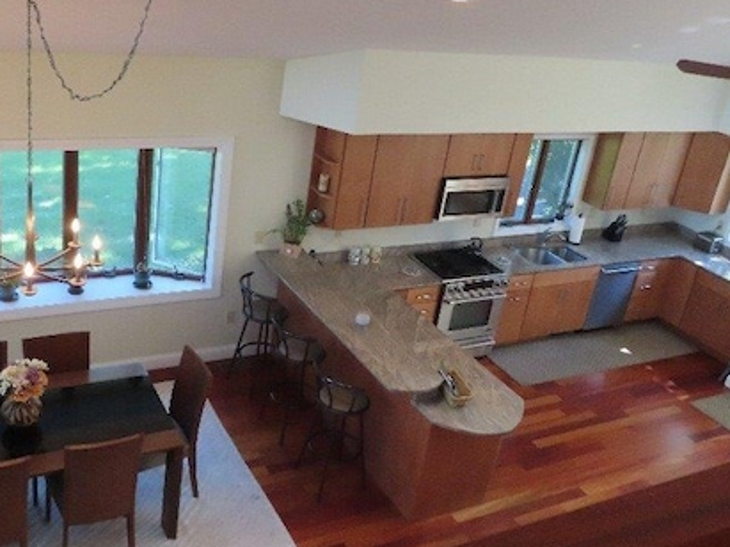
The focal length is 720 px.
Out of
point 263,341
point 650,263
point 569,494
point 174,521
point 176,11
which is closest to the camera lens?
point 176,11

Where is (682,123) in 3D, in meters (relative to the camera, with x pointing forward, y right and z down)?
(6.79, 2.93, -1.39)

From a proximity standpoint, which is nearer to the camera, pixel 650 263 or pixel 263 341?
pixel 263 341

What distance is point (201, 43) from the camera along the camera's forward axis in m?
4.41

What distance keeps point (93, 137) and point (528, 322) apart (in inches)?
162

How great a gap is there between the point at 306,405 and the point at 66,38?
124 inches

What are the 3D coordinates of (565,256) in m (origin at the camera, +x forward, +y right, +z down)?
(7.01, 1.90, -0.17)

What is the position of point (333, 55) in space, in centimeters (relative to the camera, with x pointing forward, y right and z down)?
(500, -23, -152)

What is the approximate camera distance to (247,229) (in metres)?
5.81

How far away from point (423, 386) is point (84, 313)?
8.94 ft

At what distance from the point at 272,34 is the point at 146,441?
2.41 m

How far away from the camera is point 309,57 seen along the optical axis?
519cm

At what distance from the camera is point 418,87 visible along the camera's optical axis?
200 inches

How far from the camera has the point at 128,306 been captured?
5536 millimetres

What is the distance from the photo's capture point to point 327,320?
4.99 metres

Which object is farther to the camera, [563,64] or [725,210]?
[725,210]

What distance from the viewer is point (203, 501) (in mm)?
4554

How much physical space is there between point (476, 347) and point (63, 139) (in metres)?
3.84

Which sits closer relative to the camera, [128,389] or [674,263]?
[128,389]

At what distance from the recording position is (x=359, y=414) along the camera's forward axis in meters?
4.59

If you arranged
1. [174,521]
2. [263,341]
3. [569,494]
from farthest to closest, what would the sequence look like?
[263,341] → [569,494] → [174,521]

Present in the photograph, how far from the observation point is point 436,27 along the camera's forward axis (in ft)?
13.3

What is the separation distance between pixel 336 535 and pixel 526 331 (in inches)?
122
